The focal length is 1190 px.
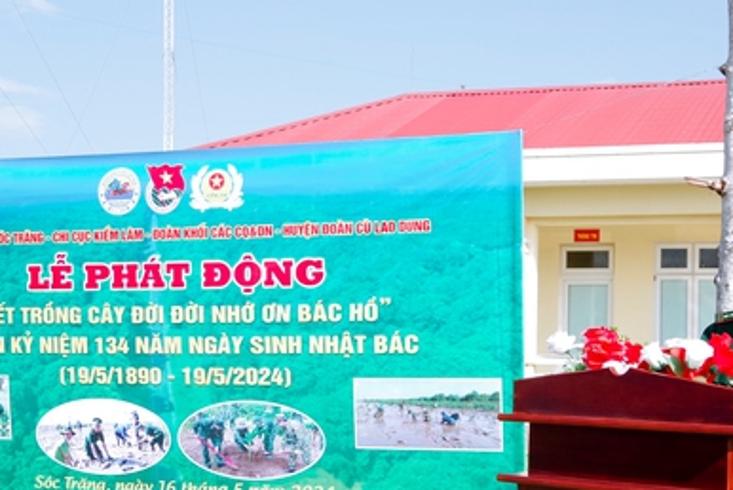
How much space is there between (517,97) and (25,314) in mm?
13938

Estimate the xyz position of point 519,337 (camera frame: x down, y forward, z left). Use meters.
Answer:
(0.50, 6.43, -0.83)

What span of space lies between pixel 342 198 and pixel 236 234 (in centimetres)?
69

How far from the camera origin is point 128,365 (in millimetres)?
7354

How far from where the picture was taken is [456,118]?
1884 centimetres

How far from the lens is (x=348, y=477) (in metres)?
6.80

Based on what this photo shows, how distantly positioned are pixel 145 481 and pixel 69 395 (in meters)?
0.74

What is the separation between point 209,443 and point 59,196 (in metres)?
1.80

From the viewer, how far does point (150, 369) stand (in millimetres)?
7293

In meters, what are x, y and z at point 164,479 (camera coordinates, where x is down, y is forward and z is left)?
(1.42, 7.22, 1.23)

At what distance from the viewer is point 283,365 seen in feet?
22.9

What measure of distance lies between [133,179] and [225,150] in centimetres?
66

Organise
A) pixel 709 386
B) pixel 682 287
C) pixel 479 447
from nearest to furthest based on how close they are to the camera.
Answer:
pixel 709 386, pixel 479 447, pixel 682 287

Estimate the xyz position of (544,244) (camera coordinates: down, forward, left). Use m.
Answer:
(-0.02, 17.16, -2.58)

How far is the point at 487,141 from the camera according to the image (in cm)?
653

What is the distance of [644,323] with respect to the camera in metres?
16.6

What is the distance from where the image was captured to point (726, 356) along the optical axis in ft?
8.05

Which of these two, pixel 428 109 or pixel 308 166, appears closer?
pixel 308 166

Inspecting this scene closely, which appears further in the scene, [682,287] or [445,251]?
[682,287]

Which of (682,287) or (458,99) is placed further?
(458,99)

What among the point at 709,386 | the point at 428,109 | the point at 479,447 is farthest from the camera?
the point at 428,109

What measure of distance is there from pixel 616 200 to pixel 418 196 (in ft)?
30.9

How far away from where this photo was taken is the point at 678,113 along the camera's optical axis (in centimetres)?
1749
